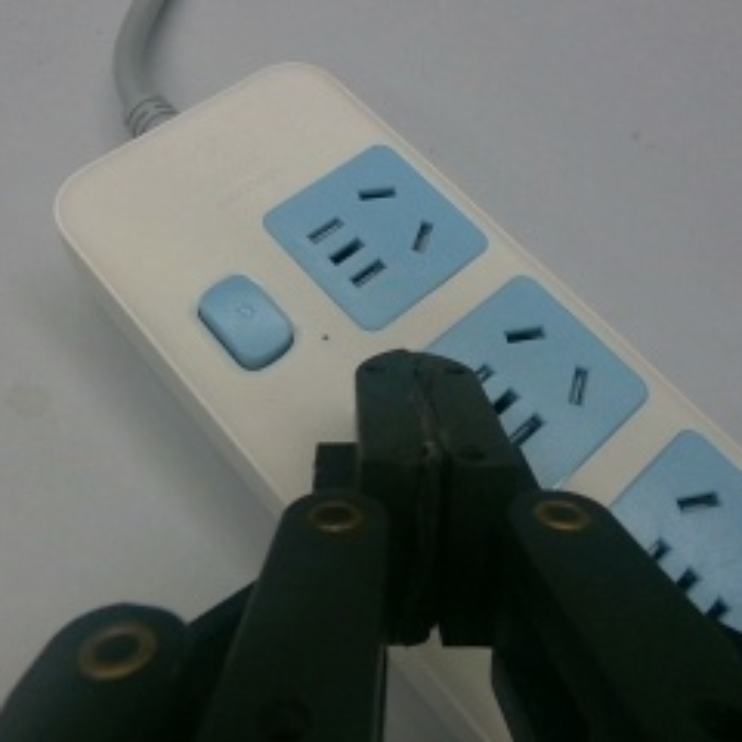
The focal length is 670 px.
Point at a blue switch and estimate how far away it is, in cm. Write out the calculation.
Pixel: (248, 326)
Edges: (223, 341), (270, 301)
Size in pixels = sqrt((270 - 223)^2 + (341 - 301)^2) = 62 px
True size ≈ 1.1 cm
Depth = focal length * true size / size in pixels = 670 * 1.1 / 62 = 11.9 cm
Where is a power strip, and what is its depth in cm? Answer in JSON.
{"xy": [285, 255], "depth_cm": 13.1}
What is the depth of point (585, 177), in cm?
18.4
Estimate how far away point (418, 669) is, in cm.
9.1
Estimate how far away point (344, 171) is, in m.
0.141
